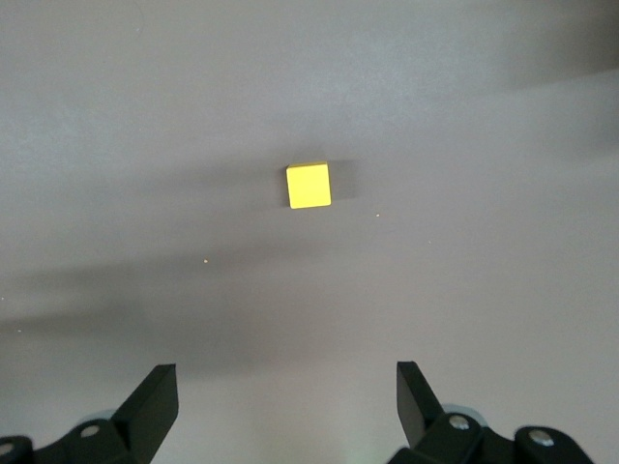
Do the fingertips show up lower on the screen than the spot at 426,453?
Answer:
No.
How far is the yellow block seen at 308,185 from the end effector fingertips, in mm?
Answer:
306 millimeters.
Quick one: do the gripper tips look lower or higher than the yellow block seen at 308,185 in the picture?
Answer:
Lower.
